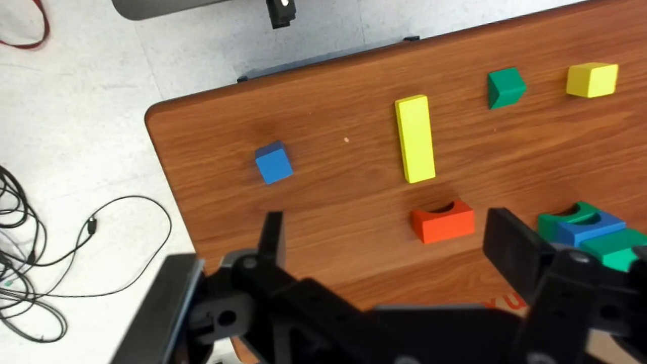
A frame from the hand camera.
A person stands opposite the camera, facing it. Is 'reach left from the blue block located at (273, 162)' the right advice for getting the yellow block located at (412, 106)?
yes
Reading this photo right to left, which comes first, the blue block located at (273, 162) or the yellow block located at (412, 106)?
the yellow block
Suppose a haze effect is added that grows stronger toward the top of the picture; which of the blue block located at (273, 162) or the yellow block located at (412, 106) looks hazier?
the yellow block
